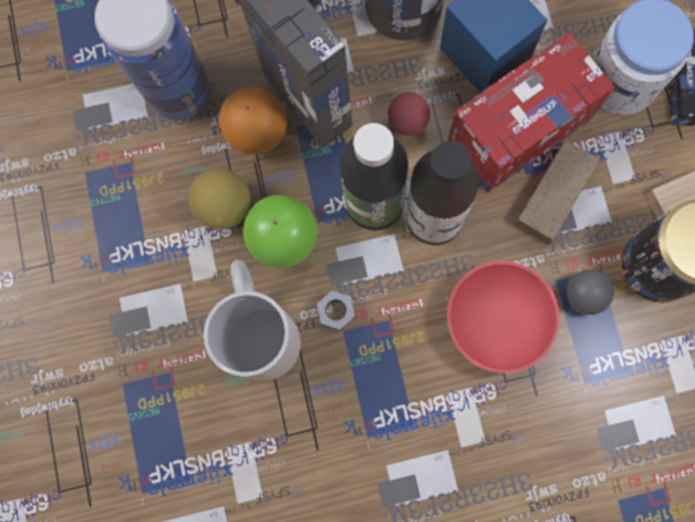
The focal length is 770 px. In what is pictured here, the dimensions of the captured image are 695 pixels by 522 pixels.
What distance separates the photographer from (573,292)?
0.695m

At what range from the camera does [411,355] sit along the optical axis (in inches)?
28.43

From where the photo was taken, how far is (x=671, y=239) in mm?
623

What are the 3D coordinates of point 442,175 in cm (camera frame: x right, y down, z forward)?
(7.1, -6.4, 57.4)

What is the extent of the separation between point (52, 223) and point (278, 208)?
233mm

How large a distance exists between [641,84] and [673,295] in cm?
19.3

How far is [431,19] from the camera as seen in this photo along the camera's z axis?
0.754 metres

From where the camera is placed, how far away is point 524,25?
2.273 ft

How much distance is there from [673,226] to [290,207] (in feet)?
1.083

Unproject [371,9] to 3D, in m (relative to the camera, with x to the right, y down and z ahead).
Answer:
(0.024, -0.245, 0.752)

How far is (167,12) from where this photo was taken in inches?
24.94

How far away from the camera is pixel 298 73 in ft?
2.054

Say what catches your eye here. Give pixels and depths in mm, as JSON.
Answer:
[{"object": "nut", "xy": [330, 300], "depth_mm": 718}, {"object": "box", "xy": [491, 30], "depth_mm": 693}, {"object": "jar", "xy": [644, 53], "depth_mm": 662}]

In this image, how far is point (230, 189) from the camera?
0.706 metres
